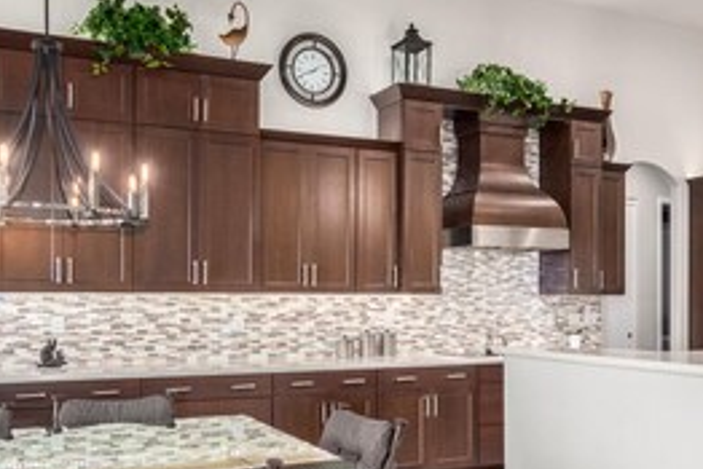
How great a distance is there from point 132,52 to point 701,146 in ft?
18.0

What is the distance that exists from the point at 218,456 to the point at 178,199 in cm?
291

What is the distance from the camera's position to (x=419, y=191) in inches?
244

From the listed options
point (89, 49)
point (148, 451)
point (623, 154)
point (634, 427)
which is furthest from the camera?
point (623, 154)

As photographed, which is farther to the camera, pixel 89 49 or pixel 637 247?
pixel 637 247

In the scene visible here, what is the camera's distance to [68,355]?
17.4ft

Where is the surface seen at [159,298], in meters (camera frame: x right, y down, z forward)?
(-1.33, 0.46, 5.61)

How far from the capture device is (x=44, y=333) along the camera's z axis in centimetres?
527

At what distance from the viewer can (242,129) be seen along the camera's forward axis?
5.63 m

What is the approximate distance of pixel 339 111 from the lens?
632 centimetres

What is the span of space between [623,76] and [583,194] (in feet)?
4.86

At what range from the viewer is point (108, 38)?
5075 mm

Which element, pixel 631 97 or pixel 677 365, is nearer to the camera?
pixel 677 365

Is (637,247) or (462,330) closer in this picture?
(462,330)

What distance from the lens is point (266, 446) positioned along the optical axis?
2962mm

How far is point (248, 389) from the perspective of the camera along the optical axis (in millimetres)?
5215

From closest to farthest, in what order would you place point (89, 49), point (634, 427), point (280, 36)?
point (634, 427) → point (89, 49) → point (280, 36)

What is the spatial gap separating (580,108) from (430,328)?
2.16 meters

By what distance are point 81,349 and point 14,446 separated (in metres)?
2.48

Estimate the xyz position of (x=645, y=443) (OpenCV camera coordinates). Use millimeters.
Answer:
(1232, 884, 3358)

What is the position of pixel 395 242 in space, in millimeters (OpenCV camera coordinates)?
(336, 79, 6177)

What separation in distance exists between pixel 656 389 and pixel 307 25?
157 inches

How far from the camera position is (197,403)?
5.06 m
